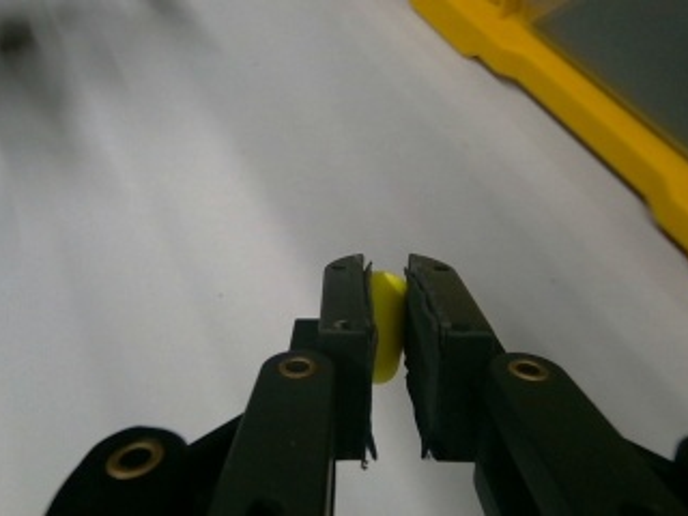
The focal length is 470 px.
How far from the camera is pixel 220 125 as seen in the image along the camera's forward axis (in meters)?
0.235

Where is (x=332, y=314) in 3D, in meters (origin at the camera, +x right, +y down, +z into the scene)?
(-0.002, 0.010, 0.079)

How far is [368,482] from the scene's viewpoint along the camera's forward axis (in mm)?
156

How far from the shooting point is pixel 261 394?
0.062 metres

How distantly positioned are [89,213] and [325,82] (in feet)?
0.436

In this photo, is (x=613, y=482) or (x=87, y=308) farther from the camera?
(x=87, y=308)

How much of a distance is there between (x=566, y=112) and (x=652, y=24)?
4.6cm

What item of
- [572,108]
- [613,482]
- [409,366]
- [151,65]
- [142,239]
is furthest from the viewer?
[151,65]

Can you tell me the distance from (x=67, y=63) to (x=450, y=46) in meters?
0.220

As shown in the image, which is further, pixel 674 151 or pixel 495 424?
pixel 674 151

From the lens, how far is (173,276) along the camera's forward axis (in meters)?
0.200

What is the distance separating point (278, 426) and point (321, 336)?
2.0 cm

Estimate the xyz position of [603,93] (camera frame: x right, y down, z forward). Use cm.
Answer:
(10.1, -6.5, 18.3)

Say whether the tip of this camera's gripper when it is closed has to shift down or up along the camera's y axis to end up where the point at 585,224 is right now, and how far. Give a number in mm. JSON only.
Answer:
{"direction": "up", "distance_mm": 20}

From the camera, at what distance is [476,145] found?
210 millimetres

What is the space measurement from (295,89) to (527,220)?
132mm

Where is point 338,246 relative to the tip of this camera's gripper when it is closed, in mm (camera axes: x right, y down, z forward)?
(-10, -12, 84)

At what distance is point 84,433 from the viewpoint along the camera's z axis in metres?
0.176

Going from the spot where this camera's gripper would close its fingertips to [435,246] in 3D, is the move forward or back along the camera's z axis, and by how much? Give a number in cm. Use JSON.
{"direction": "forward", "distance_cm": 7.9}

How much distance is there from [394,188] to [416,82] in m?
0.063

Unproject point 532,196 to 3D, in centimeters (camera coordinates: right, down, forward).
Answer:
(7.8, -2.6, 19.5)

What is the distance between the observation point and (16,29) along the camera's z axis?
294mm

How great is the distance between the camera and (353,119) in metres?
0.225

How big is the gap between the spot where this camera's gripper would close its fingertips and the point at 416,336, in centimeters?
2.7

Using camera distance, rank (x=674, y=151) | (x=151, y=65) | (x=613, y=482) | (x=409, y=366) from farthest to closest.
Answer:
(x=151, y=65), (x=674, y=151), (x=409, y=366), (x=613, y=482)

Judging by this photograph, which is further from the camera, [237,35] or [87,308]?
[237,35]

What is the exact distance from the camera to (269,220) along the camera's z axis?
0.206m
